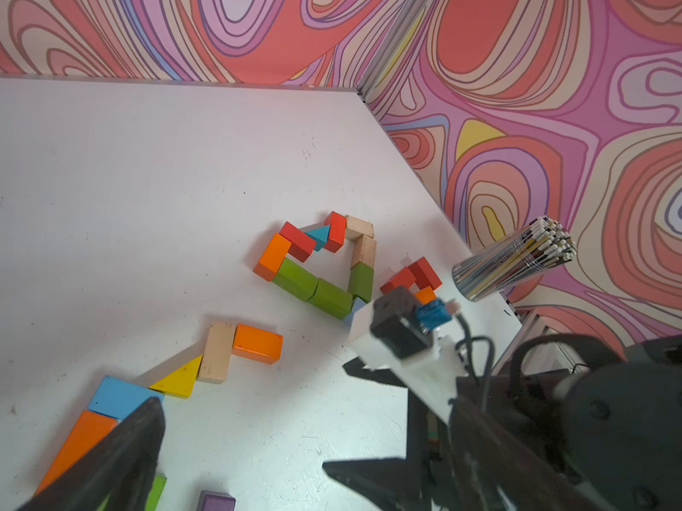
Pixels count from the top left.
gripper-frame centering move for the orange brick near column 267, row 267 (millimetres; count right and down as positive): (-48, 112)
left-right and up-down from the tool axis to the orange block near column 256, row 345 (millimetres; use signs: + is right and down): (-55, 162)
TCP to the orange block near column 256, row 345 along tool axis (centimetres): 19.7
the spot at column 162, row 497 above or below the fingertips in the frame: below
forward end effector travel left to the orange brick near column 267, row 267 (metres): 0.286
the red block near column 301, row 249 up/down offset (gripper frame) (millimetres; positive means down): 110
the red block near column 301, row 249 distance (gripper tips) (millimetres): 352
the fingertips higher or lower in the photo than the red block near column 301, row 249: lower
